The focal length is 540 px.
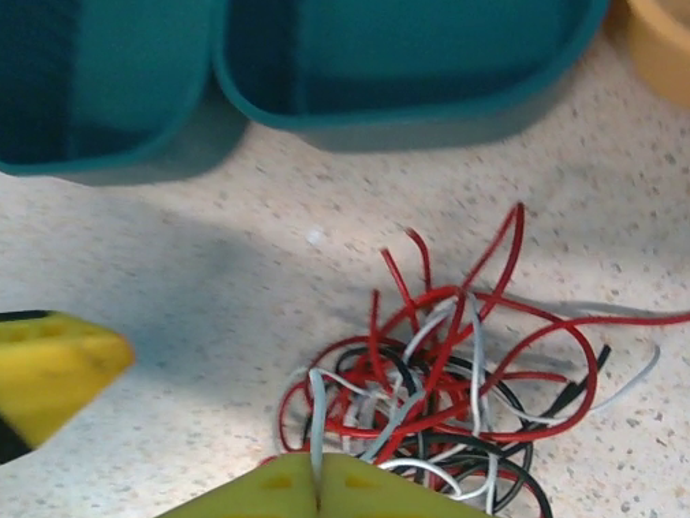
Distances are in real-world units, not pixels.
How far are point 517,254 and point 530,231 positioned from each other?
20 millimetres

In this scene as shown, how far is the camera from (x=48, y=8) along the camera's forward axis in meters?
0.340

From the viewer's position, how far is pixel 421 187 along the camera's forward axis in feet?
0.895

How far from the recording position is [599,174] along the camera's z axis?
24.7cm

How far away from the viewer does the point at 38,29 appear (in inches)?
13.14

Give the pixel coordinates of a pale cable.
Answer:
(314,418)

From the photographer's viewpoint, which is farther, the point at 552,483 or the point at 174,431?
the point at 174,431

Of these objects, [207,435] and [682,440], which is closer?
[682,440]

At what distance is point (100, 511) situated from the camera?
298 millimetres

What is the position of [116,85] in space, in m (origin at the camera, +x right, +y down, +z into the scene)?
(-0.151, -0.115, 0.348)

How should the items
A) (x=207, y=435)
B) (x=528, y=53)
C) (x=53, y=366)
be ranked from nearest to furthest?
1. (x=53, y=366)
2. (x=528, y=53)
3. (x=207, y=435)

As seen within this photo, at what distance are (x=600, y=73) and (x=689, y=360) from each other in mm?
132

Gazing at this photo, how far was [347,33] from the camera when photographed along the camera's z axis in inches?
11.79

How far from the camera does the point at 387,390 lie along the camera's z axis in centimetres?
24.0

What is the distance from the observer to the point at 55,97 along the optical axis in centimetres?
34.1

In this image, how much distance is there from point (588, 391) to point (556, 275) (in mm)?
53

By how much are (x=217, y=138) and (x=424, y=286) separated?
0.132 metres

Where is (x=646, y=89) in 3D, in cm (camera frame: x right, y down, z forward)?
(13.4, -7.5, 24.7)
